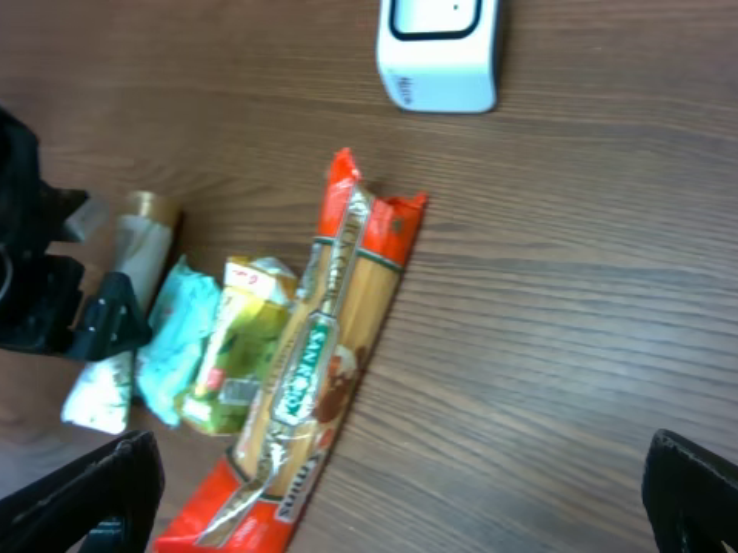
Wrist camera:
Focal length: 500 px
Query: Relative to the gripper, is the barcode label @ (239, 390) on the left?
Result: Yes.
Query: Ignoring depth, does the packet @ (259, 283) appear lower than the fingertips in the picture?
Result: No.
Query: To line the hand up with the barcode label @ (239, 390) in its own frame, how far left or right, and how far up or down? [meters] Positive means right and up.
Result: -0.124, -0.166
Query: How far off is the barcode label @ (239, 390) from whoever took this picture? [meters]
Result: 0.378
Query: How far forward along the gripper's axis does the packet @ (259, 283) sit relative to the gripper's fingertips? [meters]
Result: 0.265
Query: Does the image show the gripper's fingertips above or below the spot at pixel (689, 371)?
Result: Below.
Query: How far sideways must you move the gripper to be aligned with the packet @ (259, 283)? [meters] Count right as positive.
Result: -0.107
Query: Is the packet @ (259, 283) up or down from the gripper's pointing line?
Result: down
